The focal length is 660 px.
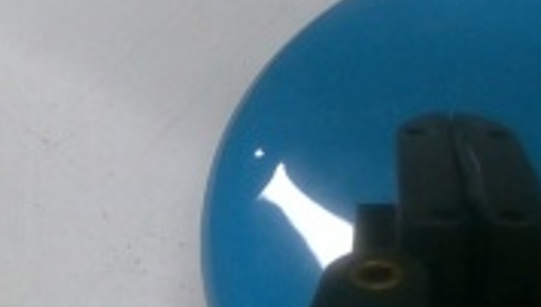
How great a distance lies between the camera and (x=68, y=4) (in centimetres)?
22.7

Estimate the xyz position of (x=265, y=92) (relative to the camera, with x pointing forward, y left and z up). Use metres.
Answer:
(0.144, 0.000, 0.013)

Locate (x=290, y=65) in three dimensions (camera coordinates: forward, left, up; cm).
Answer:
(14.7, -0.5, 1.9)

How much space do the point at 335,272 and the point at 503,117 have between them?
0.212ft

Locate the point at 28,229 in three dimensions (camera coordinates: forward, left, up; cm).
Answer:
(17.2, 5.6, -1.8)

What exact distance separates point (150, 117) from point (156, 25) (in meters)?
0.038

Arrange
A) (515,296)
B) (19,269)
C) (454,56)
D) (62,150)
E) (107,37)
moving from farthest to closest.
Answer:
(107,37)
(62,150)
(19,269)
(454,56)
(515,296)

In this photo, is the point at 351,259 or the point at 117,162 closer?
the point at 351,259

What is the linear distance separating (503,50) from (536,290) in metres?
0.074

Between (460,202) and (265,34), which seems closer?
(460,202)

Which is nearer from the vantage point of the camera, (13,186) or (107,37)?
(13,186)

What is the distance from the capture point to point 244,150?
0.136 m

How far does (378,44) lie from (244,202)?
46mm

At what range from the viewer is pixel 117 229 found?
16.5cm

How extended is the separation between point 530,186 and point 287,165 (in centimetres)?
5.9

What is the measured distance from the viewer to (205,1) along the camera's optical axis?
21.1 centimetres

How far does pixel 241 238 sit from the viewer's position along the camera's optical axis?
124 mm

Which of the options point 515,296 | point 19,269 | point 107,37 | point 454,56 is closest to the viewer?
point 515,296

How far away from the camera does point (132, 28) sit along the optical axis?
0.212 metres

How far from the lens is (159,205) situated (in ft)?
0.543

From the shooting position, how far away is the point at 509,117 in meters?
0.121

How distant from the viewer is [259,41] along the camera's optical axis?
0.193 meters
